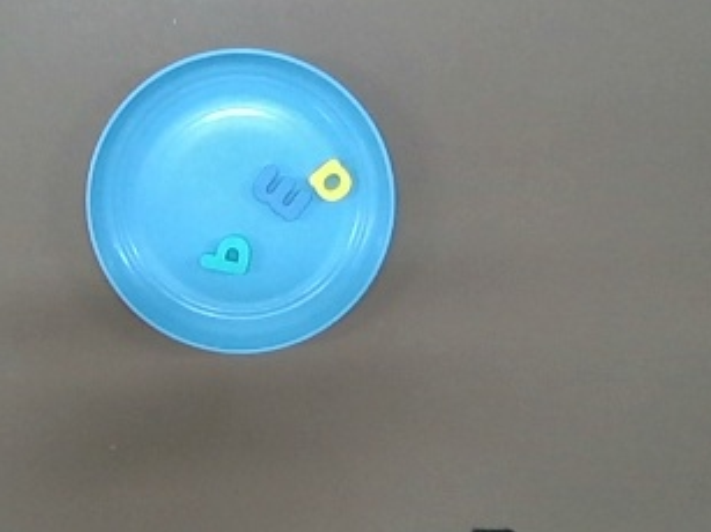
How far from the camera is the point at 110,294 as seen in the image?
0.59 metres

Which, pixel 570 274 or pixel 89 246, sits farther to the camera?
pixel 570 274

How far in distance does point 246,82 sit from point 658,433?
387 mm

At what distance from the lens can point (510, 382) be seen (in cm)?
65.0

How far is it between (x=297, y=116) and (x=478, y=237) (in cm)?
14.9

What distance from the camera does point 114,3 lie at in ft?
1.82

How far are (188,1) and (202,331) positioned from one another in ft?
0.71

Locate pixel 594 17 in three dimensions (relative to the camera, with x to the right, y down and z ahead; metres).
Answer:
(0.157, -0.166, 0.605)

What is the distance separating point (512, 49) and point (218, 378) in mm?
298

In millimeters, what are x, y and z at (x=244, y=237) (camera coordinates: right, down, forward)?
(-75, -19, 596)

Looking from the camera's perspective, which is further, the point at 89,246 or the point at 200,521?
the point at 200,521

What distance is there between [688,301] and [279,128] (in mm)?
314

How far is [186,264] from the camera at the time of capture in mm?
593

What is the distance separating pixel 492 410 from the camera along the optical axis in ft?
2.14

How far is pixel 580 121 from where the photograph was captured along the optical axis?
61.9cm

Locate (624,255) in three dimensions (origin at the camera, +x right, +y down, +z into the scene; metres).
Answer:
(0.184, -0.008, 0.643)

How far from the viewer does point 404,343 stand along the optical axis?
633 millimetres

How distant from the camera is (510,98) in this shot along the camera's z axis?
0.61 metres

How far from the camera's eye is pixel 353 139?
1.929 ft

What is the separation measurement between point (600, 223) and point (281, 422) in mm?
260

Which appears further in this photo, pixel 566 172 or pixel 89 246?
pixel 566 172
